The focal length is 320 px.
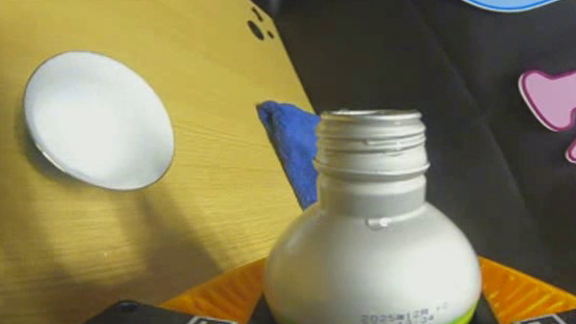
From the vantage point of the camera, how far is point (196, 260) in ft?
0.627

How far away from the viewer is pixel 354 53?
513 millimetres

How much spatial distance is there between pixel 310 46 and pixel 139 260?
53.5 centimetres

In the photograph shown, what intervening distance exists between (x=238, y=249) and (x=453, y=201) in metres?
0.358

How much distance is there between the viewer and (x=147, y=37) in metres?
0.245

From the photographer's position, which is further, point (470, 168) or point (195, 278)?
point (470, 168)

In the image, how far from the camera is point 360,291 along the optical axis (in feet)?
0.254

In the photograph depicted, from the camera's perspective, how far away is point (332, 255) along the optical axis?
0.085m

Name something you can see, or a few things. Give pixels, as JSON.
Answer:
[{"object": "tilted water bottle", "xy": [372, 271]}]

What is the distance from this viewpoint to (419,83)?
0.449 meters

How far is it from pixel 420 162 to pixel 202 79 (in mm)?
270

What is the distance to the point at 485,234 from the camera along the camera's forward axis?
16.00 inches

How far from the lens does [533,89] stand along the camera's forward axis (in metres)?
0.338

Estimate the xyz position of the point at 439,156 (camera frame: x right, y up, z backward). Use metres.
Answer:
(0.230, 0.009, -0.442)

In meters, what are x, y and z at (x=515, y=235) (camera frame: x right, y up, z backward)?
(0.339, -0.136, -0.377)

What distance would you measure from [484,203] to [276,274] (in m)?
0.429

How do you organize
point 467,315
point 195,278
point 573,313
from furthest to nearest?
point 195,278, point 467,315, point 573,313

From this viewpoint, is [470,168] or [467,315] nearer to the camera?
[467,315]
